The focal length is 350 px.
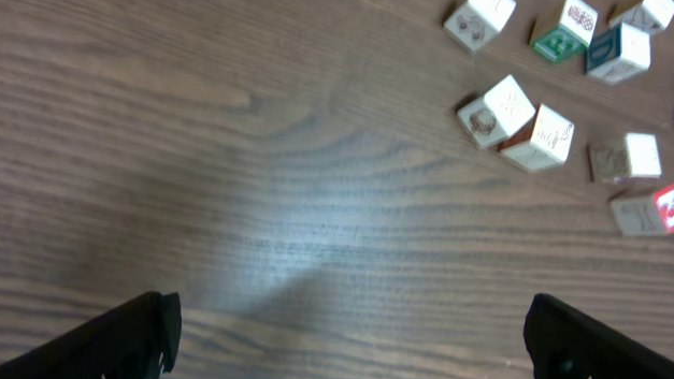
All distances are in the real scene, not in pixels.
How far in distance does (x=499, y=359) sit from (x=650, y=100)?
27.7 cm

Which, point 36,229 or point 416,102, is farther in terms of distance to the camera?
point 416,102

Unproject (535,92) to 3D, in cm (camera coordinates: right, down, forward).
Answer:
(15.5, -7.6, 26.9)

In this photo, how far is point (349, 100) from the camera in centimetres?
22.1

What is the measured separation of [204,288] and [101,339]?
107mm

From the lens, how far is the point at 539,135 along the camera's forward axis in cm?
22.2

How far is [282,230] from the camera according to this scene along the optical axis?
0.637 ft

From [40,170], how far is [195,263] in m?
0.084

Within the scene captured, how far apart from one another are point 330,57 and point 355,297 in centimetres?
14.9

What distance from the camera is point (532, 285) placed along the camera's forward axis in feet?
0.780

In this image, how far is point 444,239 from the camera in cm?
22.4

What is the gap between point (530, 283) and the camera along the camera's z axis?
0.237m

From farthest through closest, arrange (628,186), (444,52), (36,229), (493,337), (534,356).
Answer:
(628,186) > (444,52) > (493,337) > (36,229) > (534,356)

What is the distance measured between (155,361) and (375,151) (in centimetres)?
16.2

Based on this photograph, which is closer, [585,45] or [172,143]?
[172,143]

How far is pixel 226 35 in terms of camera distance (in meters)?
0.204

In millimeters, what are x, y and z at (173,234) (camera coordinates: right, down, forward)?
(-83, 23, 178)

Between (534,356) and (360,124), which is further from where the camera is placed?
(360,124)

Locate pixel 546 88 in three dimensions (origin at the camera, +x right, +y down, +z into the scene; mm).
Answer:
(166, -80, 273)

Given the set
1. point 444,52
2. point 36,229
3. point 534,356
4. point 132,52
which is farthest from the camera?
point 444,52

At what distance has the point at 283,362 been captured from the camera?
0.602 feet

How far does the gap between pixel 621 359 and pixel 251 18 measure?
225mm

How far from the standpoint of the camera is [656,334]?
26.4 centimetres
